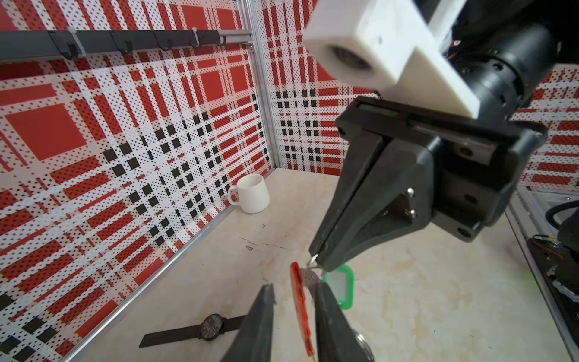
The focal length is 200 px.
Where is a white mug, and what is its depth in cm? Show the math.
Position in the image: (252, 189)
Endpoints: (242, 177), (254, 213)
Span in the image = √((254 − 242)² + (213 − 177)²) = 38 px
Real span ≈ 11.1 cm
Distance = focal length × real span / span in the image = 200 × 11.1 / 38 = 58.4 cm
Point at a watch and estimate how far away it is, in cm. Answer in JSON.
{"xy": [216, 325], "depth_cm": 37.1}
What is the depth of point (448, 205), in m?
0.129
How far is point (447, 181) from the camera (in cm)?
11.8
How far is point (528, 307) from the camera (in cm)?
33.2
